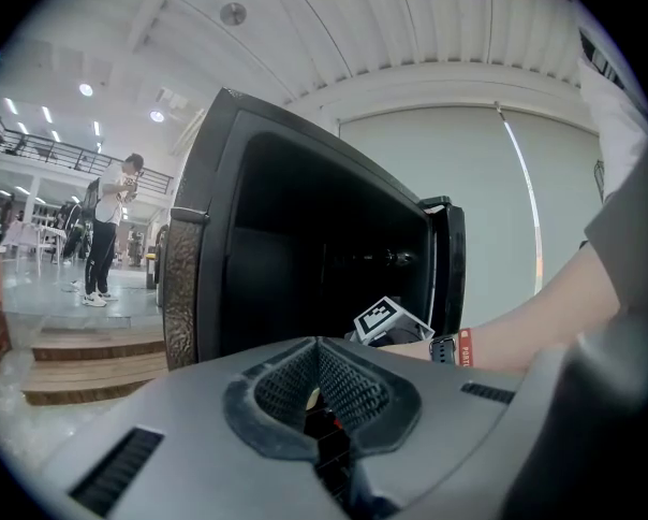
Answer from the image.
Could you estimate how far the spot at 448,153 is from the camera, in cm? 117.1 centimeters
how far away is the spot at 265,138 from the camera in this shot
In cm, please. 11.4 centimeters
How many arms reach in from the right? One
Determine whether the spot at 226,227 is positioned farther from the camera than the spot at 425,255. (Y/N) N
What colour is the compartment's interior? The inside of the compartment is black.
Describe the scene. A grey gripper is in front of an open, dark box-like compartment, with a person's arm reaching in beside it. A bright, high-ceilinged room surrounds it, with a person standing on the left near some wooden steps. Pale panels cover the wall on the right.
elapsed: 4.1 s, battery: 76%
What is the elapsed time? 4.1 s
Is the spot at 355,175 more in the foreground than the black cabinet @ 188,275? (Y/N) N
